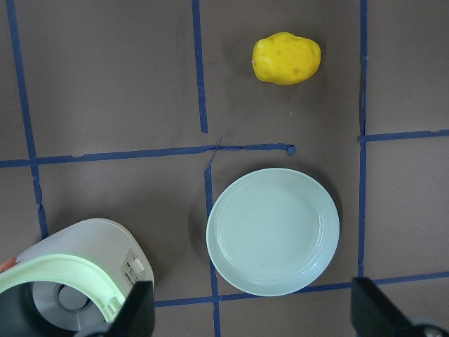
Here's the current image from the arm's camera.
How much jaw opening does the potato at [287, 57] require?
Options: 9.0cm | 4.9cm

9.0cm

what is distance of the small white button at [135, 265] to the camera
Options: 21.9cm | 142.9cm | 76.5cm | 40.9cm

40.9cm

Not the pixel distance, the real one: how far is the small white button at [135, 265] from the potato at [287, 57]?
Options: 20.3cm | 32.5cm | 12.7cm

32.5cm

